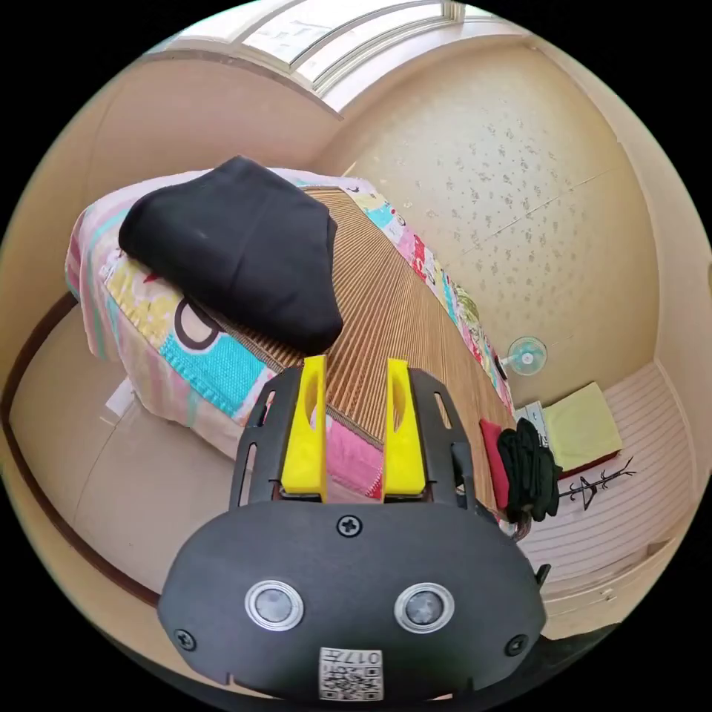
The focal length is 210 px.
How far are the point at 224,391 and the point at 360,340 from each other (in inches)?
12.15

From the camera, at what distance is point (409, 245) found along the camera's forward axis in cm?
123.8

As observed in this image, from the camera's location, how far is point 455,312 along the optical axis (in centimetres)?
139.1

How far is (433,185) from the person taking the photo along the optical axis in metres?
1.280

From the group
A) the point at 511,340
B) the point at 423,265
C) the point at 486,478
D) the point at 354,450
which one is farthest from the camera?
the point at 511,340

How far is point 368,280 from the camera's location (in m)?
0.625

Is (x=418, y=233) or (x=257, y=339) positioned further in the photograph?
(x=418, y=233)

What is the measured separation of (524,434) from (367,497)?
2.764ft

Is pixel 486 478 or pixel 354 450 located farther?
pixel 486 478

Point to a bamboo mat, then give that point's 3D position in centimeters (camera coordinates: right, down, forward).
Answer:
[393, 296], at (11.8, -24.0, 71.3)

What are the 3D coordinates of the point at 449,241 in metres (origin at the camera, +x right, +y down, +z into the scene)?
(0.792, -1.081, 1.561)

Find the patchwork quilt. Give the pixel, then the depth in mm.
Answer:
(208, 357), 235 mm

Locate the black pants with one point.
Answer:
(238,252)

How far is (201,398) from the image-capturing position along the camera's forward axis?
0.736 feet

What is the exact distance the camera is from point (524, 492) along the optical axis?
632 millimetres

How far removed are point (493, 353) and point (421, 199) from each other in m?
1.688

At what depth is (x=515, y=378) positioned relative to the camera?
224.2 cm

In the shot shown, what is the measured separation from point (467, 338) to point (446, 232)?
0.974 meters

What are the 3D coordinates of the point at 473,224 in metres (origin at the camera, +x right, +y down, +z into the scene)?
(0.976, -1.200, 1.403)

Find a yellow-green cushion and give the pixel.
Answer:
(582, 427)

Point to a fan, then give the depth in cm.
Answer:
(526, 354), 172.0 cm

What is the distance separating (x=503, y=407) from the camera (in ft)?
4.702
